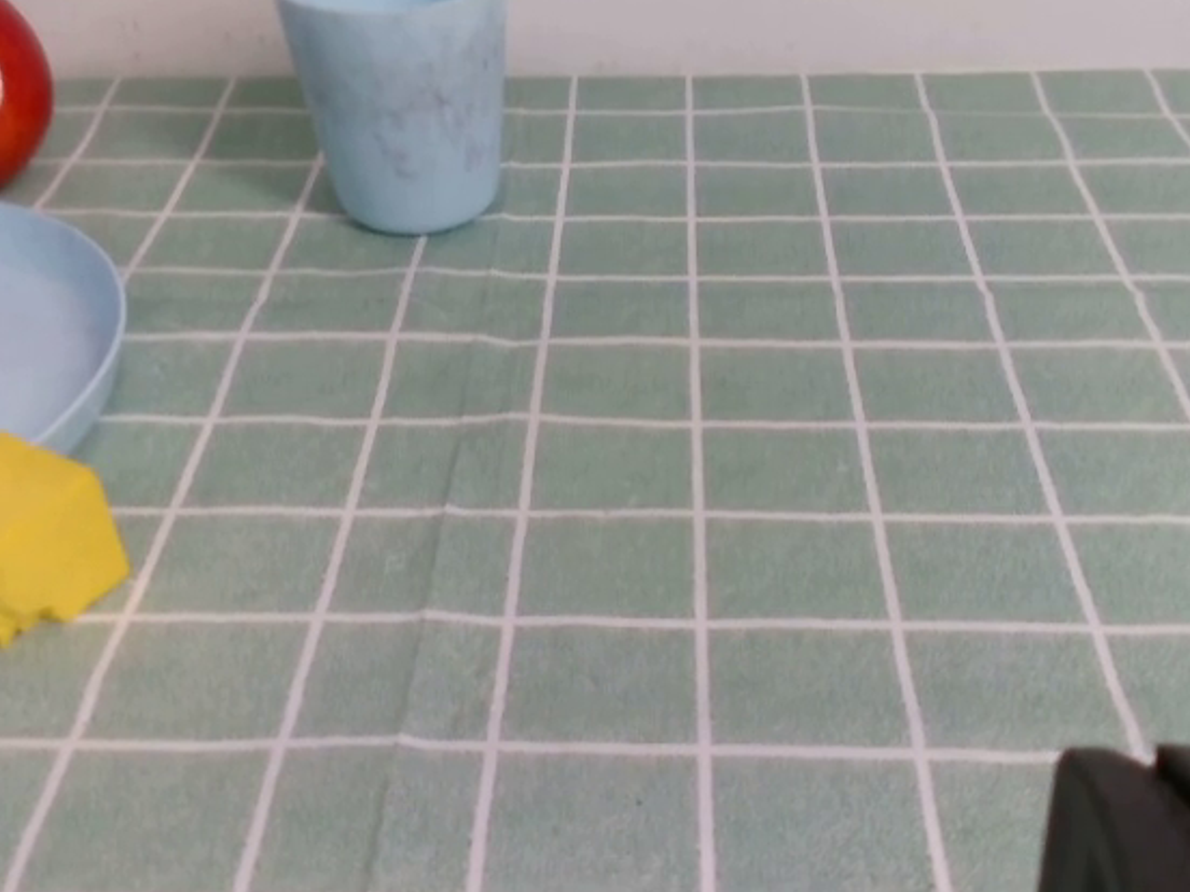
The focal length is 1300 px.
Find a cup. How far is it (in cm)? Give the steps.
Position in the image: (395, 80)
Opposite edges: (305, 92), (503, 92)
Span in pixels = 503 - 305 = 198 px
Real span ≈ 6.7 cm
Depth = focal length * real span / span in pixels = 1300 * 6.7 / 198 = 44.0 cm
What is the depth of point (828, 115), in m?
0.54
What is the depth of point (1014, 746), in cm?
30.1
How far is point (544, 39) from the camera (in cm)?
56.5
